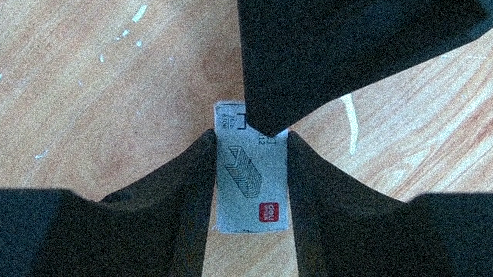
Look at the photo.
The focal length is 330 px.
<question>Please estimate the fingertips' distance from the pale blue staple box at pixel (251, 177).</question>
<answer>1.9 centimeters</answer>
